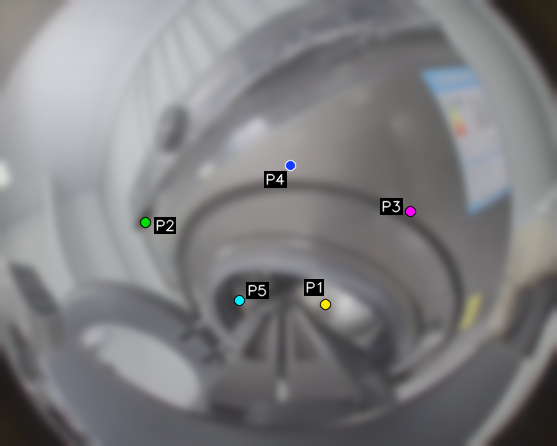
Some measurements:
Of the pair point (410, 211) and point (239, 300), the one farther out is point (239, 300).
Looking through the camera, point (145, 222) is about 9.7 inches away.
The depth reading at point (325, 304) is 16.9 inches.
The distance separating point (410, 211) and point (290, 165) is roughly 3.8 inches.
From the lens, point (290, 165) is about 4.3 inches away.
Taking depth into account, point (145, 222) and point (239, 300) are 10.7 inches apart.
